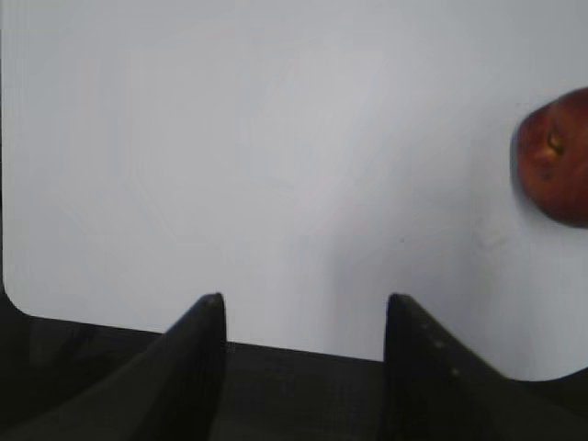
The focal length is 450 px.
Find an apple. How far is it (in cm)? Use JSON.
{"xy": [556, 157], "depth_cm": 23.0}
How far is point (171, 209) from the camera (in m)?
0.333
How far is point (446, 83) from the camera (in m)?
0.286
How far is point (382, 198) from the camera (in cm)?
29.9
